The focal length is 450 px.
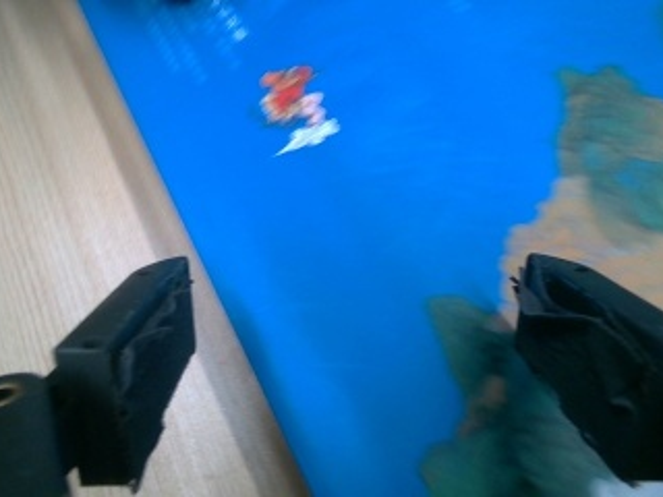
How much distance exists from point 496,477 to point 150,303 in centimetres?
8.4

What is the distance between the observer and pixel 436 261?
0.387 feet

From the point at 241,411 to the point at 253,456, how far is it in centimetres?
1.2

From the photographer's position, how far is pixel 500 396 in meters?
0.10

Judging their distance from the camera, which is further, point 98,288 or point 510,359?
point 98,288

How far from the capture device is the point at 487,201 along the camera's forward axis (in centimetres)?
12.3

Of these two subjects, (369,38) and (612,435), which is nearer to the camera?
(612,435)

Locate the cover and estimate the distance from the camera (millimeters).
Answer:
[396,156], 129 millimeters

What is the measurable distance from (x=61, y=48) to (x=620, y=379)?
245 mm

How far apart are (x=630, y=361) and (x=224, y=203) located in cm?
10.1

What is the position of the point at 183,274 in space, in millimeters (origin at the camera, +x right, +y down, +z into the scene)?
(-30, 5, 89)

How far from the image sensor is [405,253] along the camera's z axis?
119 mm

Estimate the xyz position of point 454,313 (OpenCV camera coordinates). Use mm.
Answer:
(31, 16, 113)

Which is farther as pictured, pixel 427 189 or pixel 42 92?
pixel 42 92

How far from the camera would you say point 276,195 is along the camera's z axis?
12.8cm

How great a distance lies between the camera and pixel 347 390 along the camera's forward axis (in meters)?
0.11

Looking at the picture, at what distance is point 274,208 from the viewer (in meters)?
0.13

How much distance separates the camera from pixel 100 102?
0.19 metres
